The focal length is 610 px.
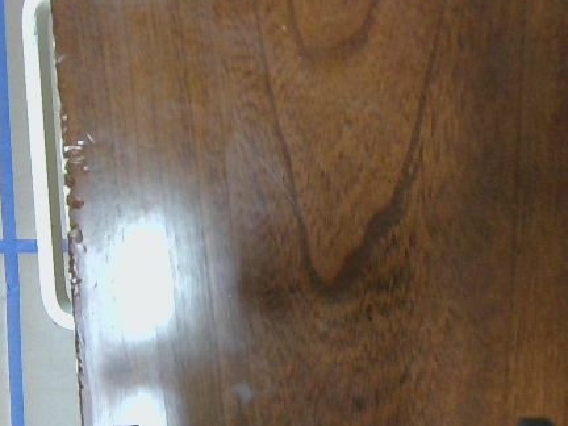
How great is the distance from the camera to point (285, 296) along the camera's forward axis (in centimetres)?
23.4

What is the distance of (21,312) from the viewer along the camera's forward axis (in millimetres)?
452

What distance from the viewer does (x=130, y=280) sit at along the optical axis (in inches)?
9.24

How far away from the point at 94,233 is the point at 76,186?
1.9cm

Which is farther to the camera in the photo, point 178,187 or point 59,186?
point 59,186

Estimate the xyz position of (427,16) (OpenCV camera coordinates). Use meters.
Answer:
(0.053, -0.073, 0.227)

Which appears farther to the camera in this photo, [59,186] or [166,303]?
[59,186]

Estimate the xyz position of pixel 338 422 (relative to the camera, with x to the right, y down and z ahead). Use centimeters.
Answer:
(2.1, 8.2, 23.7)

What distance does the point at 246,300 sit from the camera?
235mm

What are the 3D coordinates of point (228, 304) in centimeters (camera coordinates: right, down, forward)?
(-2.2, 3.5, 23.5)

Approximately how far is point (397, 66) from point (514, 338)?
11.3 centimetres

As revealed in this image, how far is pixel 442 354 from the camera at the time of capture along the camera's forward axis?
0.23 metres

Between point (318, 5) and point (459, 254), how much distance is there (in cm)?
10.7

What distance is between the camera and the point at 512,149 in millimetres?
229

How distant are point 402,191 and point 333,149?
0.03 meters

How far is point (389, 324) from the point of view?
23.4 centimetres

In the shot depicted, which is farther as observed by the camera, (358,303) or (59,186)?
(59,186)

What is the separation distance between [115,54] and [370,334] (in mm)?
144

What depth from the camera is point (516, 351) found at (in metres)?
0.23

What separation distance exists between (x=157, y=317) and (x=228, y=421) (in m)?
0.05

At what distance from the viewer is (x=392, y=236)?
23.2 centimetres
